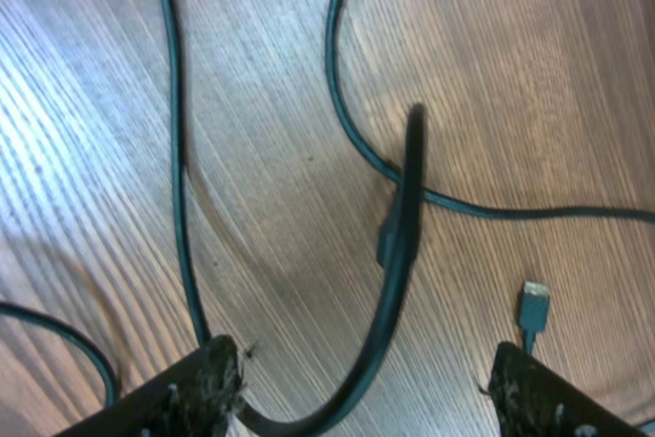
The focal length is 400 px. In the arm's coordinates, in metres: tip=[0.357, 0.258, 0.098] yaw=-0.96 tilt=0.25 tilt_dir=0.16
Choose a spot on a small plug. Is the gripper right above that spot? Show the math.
Small plug: pixel (534, 302)
Where the gripper would land: (345, 235)
Offset right in the picture: about 0.104 m
Offset up in the picture: about -0.040 m
Picture right, in the arm's axes = (cos(yaw), sin(yaw)) = (cos(-0.96), sin(-0.96)) = (0.574, -0.819)
Picture up, in the arm's axes = (-sin(yaw), cos(yaw)) = (0.819, 0.574)
Move = offset right * picture right + offset up * picture up = 0.104 * (0.574, -0.819) + (-0.040) * (0.819, 0.574) = (0.027, -0.108) m
Target = tip + move = (0.357, 0.258) + (0.027, -0.108) = (0.384, 0.150) m
Length of the move = sqrt(0.027^2 + (-0.108)^2) = 0.111 m
Lined up (within 0.02 m)? 0.111 >= 0.02, so no
